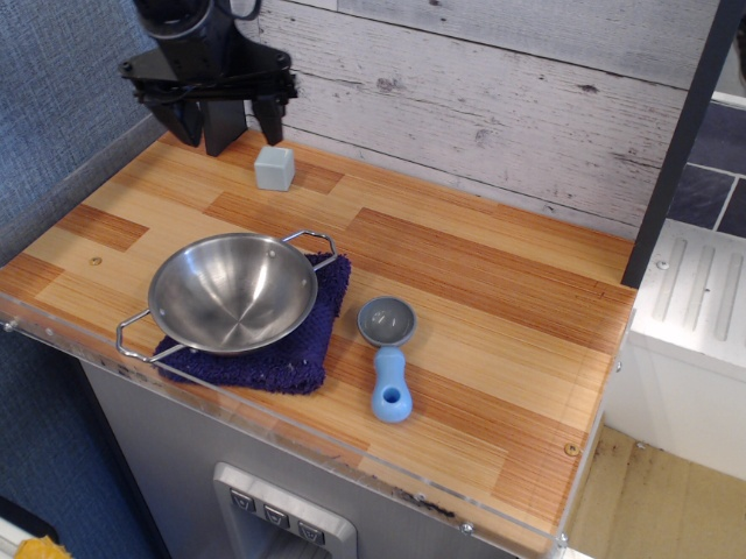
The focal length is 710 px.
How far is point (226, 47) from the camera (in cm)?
40.4
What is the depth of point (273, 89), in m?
0.414
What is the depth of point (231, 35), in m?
0.413
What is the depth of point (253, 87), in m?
0.420
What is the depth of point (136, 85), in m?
0.424
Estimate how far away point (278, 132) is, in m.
0.444
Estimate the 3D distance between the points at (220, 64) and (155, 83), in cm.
5.1
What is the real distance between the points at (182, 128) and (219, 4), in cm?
8.6
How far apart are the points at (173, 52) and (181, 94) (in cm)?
4.7
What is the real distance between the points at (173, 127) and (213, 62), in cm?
7.1
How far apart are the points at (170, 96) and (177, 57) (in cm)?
4.4
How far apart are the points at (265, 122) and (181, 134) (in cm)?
5.9
